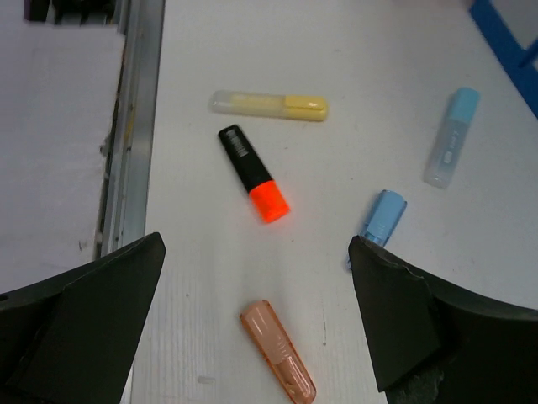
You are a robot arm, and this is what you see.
1. Is the light blue highlighter located at (x=449, y=143) the wrong answer to 'which is more to the left in this image, the light blue highlighter located at (x=449, y=143) or the orange highlighter located at (x=261, y=321)?'
A. yes B. no
A. yes
2. Once the image is turned upside down by a half-turn rotation, is the orange highlighter located at (x=261, y=321) on the left or right of the light blue highlighter located at (x=449, y=143)?
A. left B. right
B. right
